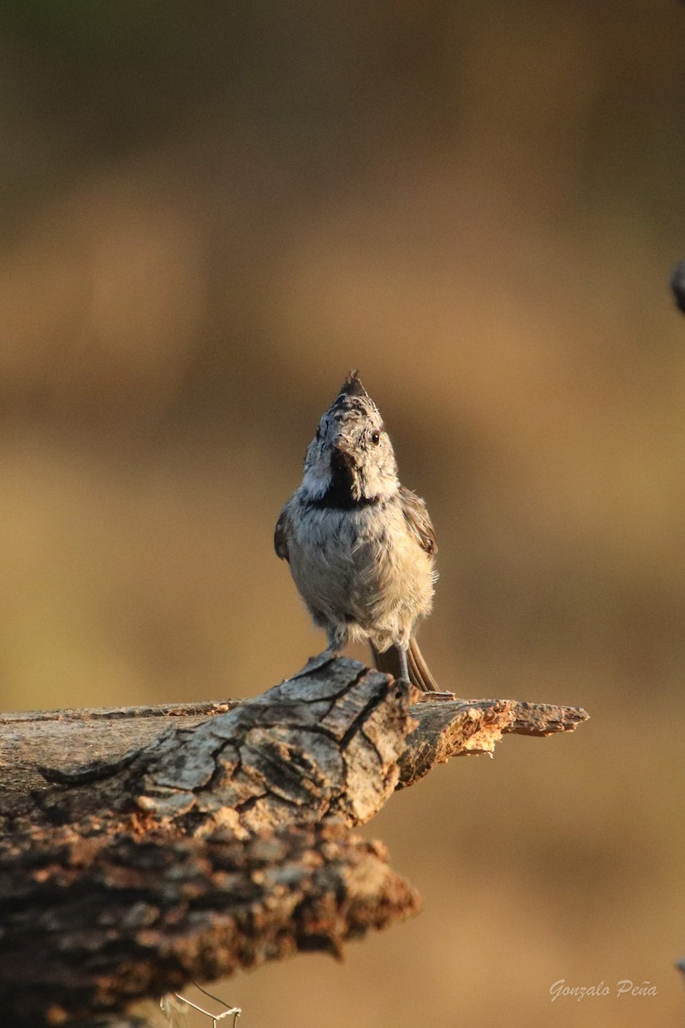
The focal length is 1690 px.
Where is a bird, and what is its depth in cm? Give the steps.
Pixel: (360, 538)
Opposite edges: (348, 374), (388, 673)
Span in pixels = √((388 - 348)² + (673 - 374)²) = 302 px
Real span ≈ 9.7 cm
Depth = focal length × real span / span in pixels = 1690 × 9.7 / 302 = 54.3 cm
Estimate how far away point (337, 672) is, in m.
0.357
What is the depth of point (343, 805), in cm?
35.0
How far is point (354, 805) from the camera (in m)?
0.351
